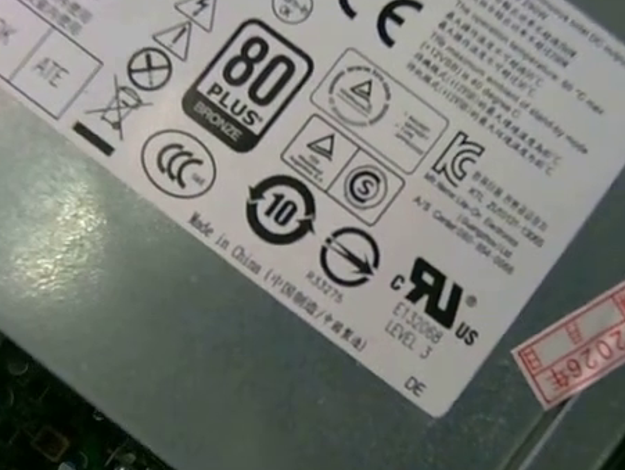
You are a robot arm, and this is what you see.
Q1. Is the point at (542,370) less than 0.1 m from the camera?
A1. Yes.

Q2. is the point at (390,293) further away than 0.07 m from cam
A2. No.

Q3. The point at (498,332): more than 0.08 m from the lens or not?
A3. No.

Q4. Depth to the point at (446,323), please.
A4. 0.054 m.

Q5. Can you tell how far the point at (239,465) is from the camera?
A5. 0.053 m.

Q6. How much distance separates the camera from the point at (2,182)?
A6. 0.055 m.

